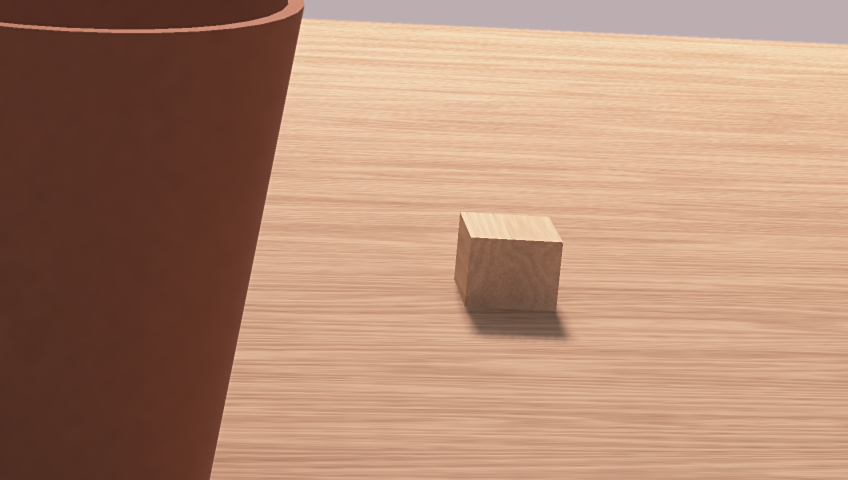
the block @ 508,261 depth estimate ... 61.5 centimeters.
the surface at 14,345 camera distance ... 40.9 centimeters.
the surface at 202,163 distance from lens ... 40.9 centimeters.
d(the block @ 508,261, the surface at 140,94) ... 23.3 centimeters.
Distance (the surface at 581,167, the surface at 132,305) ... 38.8 centimeters.
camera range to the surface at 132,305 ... 41.1 centimeters.
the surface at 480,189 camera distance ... 74.2 centimeters.
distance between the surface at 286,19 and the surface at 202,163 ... 3.1 centimeters.
